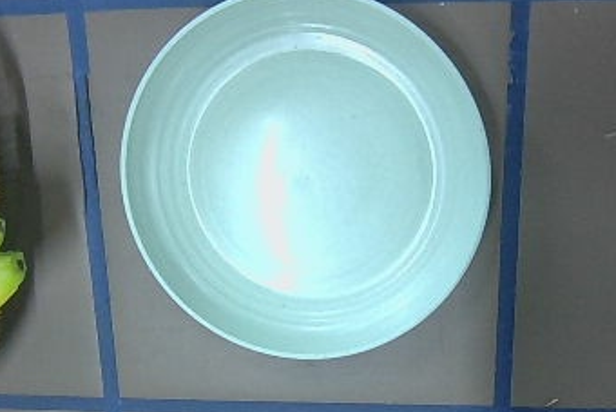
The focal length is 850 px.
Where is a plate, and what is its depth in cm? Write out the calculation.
Pixel: (307, 151)
Endpoints: (172, 39), (437, 305)
Size in the image = √((437 - 172)² + (305 - 39)²) = 375 px
True size ≈ 19.8 cm
Depth = focal length × true size / size in the image = 850 × 19.8 / 375 = 44.9 cm
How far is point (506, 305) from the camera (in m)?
0.49
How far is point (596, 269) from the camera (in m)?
0.47
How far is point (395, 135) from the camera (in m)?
0.46
